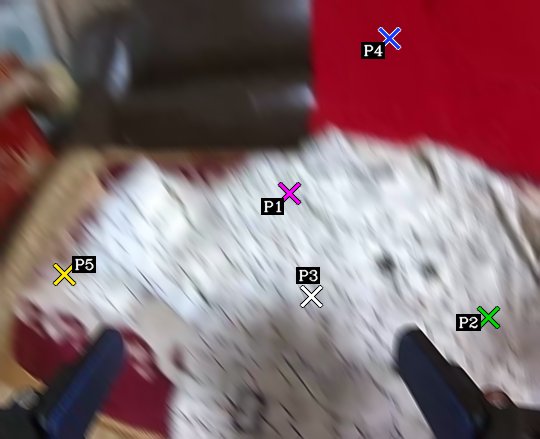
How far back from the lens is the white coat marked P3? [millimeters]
327
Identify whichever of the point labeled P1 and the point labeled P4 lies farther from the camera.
point labeled P4
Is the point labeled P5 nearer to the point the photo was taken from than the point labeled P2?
No
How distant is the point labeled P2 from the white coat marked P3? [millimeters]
204
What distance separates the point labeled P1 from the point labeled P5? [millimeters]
377
